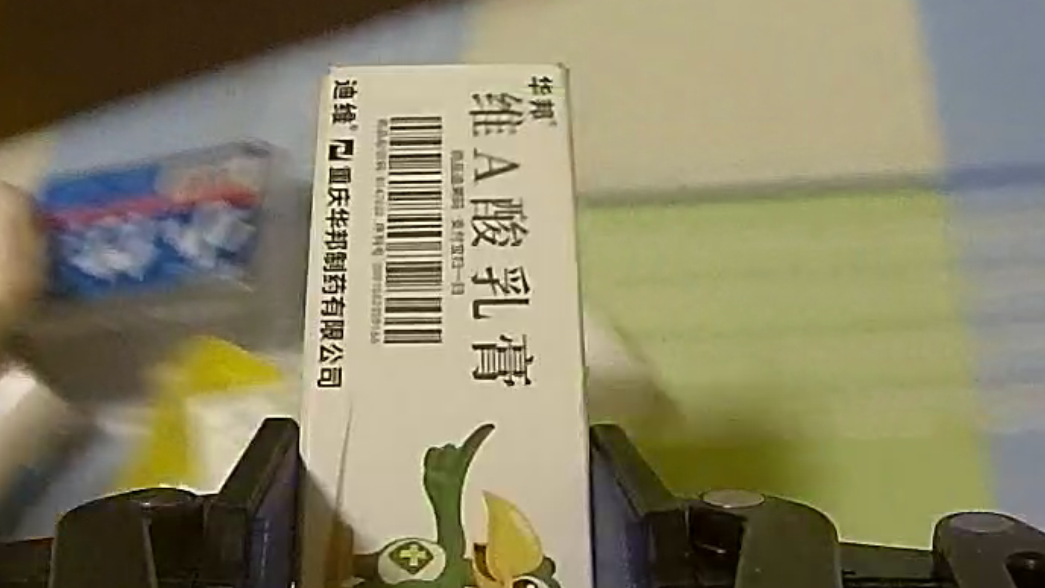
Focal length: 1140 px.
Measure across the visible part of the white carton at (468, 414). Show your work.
Physical size ≈ 3.4 cm
Edges: (303, 414), (584, 414)
Size in the image = 584 − 303 = 281 px
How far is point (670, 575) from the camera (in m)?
0.096
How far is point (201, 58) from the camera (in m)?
0.382
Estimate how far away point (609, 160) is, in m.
0.331
